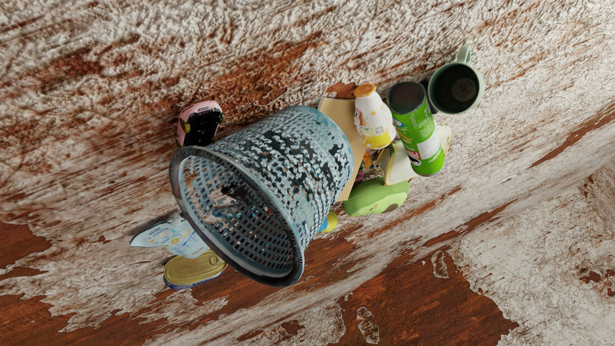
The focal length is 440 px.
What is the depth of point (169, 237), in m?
0.86
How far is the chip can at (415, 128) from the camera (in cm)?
82.5
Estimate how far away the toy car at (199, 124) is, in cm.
58.9
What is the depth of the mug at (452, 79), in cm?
74.9
